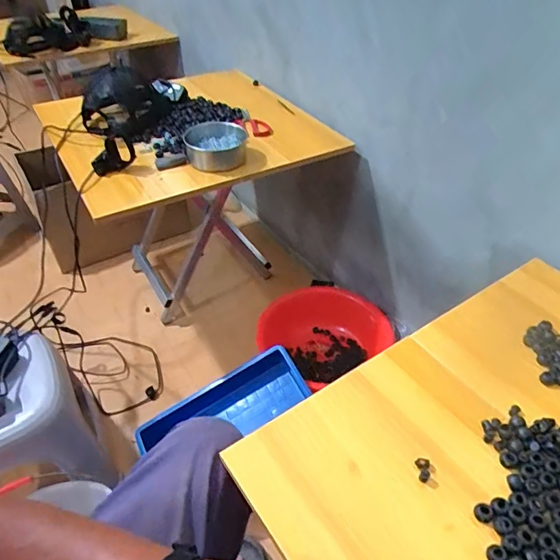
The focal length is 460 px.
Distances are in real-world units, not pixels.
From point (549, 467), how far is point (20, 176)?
1.580 m

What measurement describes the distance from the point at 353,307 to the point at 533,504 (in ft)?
2.822

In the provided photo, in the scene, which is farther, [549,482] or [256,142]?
[256,142]

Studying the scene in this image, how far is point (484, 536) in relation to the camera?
43.2 cm

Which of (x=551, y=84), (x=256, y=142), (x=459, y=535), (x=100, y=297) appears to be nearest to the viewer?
(x=459, y=535)

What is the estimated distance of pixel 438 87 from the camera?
84.0cm

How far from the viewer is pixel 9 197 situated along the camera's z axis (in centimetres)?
158.3

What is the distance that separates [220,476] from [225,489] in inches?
0.51

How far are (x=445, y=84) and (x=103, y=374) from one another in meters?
0.992

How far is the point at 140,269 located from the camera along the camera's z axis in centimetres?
148.0

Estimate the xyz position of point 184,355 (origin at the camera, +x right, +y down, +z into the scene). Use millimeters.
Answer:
(-252, 197, 1215)

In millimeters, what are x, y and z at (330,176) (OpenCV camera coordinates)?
(145, -298, 1338)

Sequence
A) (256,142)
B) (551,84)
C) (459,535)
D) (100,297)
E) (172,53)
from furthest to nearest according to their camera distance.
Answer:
(172,53) > (100,297) > (256,142) > (551,84) > (459,535)

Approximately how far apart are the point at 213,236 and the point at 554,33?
121.7 centimetres

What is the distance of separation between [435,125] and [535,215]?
0.254 metres

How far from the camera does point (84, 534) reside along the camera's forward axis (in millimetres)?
349

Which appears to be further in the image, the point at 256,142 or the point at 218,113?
the point at 218,113

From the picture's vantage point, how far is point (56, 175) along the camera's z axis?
1.193 meters

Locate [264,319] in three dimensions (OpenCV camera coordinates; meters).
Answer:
(-0.043, 0.109, 1.269)

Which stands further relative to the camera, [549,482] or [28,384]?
[28,384]

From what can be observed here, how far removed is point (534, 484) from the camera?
0.459 metres

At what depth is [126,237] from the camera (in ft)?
4.824

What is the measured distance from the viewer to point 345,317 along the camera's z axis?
130.5 centimetres
